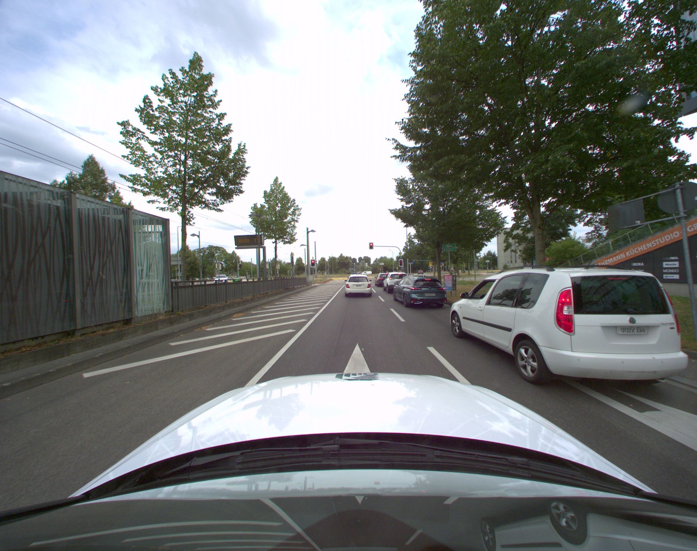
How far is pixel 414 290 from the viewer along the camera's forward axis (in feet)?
37.1

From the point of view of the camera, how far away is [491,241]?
18059 millimetres

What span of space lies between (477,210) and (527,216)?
8164 mm

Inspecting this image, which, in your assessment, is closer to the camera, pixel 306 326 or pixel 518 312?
pixel 518 312

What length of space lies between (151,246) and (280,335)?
4.01 m

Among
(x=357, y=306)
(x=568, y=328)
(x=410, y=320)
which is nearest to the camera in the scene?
(x=568, y=328)

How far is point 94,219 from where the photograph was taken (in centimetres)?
540

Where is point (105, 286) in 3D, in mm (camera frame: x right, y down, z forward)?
(-5293, 269, 5574)

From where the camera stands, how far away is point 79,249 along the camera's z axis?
4.98 m

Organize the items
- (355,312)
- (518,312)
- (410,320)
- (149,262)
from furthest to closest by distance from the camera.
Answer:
(355,312) → (410,320) → (149,262) → (518,312)

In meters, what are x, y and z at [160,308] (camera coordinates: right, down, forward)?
(-5.09, 0.90, 6.88)

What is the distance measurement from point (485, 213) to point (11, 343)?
18.9 meters

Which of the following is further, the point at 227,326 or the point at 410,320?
the point at 410,320

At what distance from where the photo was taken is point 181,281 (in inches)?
339

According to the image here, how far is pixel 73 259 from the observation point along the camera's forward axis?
15.8ft

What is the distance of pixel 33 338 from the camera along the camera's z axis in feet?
14.2

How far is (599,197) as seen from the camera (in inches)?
340

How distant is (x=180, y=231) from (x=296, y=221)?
10.4 m

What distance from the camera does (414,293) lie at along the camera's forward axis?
11.3 metres

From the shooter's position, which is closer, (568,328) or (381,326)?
(568,328)

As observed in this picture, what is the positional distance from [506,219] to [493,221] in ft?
7.65

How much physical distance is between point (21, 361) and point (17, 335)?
0.46 meters

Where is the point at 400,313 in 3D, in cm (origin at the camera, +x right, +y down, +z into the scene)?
(178, 150, 995)
